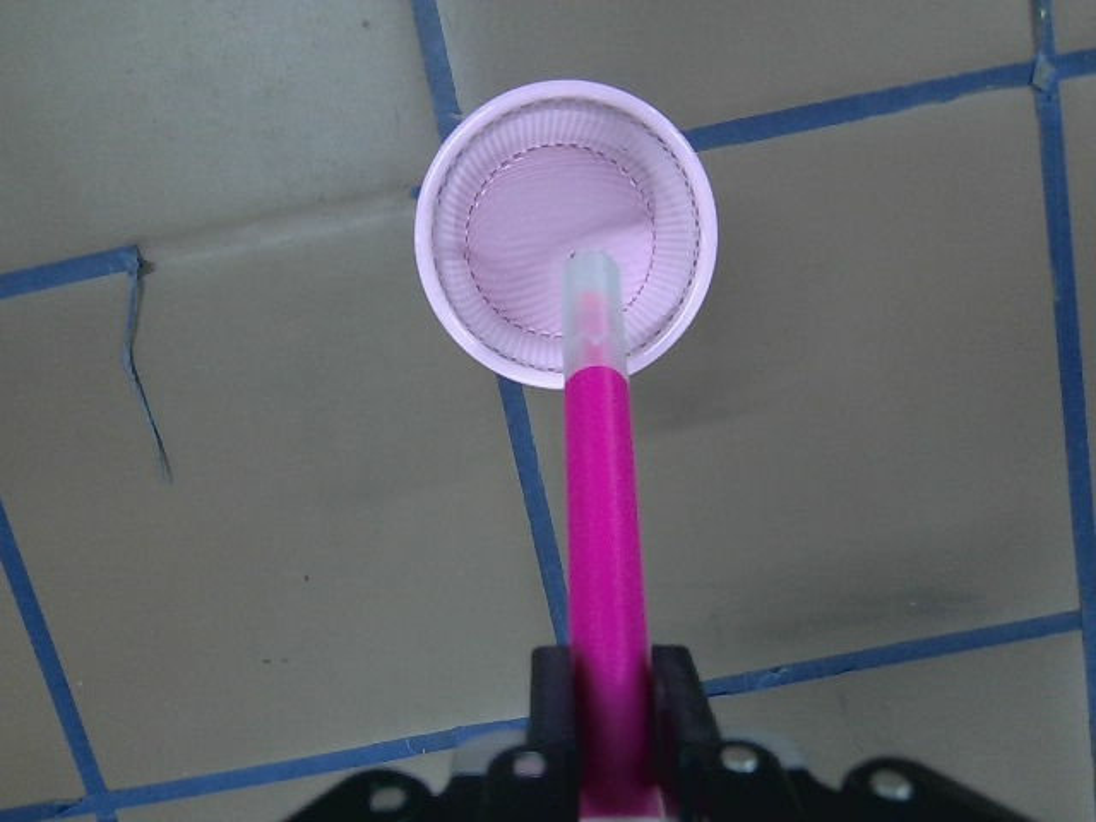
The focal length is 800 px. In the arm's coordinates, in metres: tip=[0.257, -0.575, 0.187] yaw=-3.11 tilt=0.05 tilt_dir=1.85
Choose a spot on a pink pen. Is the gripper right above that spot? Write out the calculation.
Pink pen: at (610, 649)
Spot straight below the gripper: (609, 697)
Error right in the image ≈ -0.001 m
Error up in the image ≈ 0.013 m
Image right, in the arm's axes = (cos(yaw), sin(yaw)) = (cos(-3.11), sin(-3.11)) = (-1.000, -0.032)
Image up, in the arm's axes = (-sin(yaw), cos(yaw)) = (0.032, -1.000)
Move = error right × image right + error up × image up = -0.001 × (-1.000, -0.032) + 0.013 × (0.032, -1.000) = (0.001, -0.013) m
New position = tip + move = (0.257, -0.575) + (0.001, -0.013) = (0.258, -0.588) m
Length of the move = √(0.001² + (-0.013)²) = 0.013 m
Lined up (within 0.02 m)? 0.013 < 0.02, so yes
